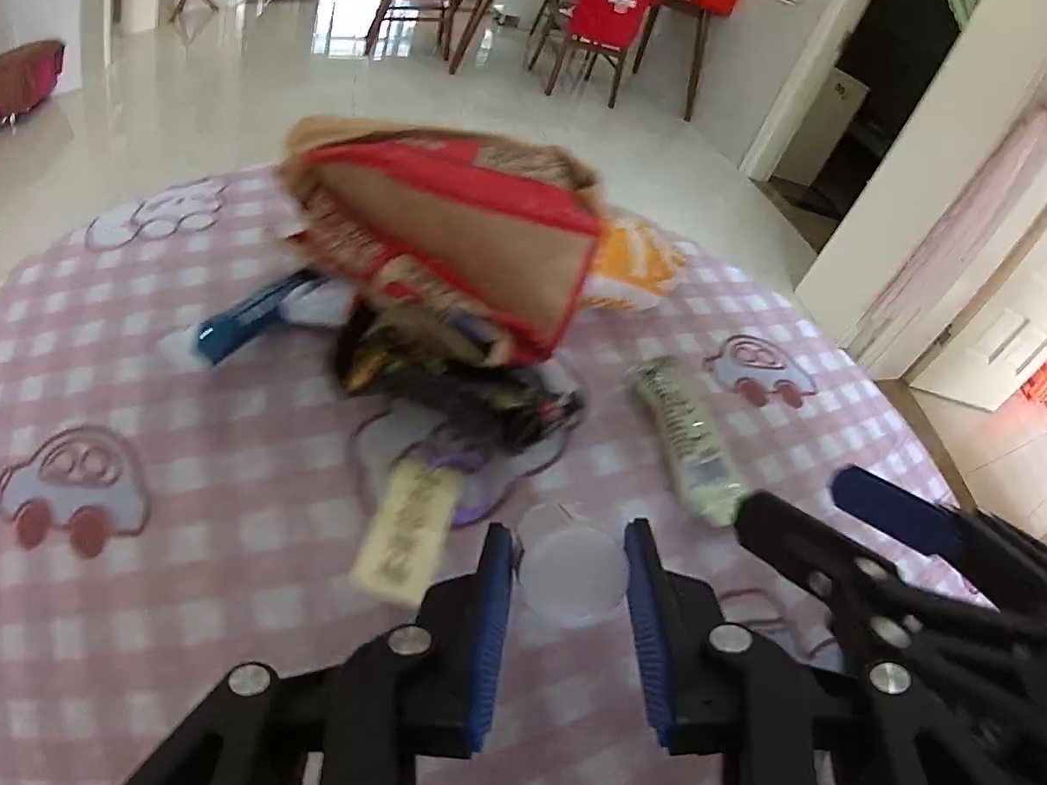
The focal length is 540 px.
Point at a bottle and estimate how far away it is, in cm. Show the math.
Pixel: (570, 574)
Endpoints: (520, 567), (624, 562)
Apparent size = √((624 − 520)² + (567 − 562)²) = 104 px
True size ≈ 2.2 cm
Depth = focal length × true size ÷ apparent size = 540 × 2.2 ÷ 104 = 11.4 cm
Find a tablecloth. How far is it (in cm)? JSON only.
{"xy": [126, 604], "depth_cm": 10.4}
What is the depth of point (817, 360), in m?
0.280
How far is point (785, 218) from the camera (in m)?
2.268
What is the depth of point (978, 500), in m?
1.458
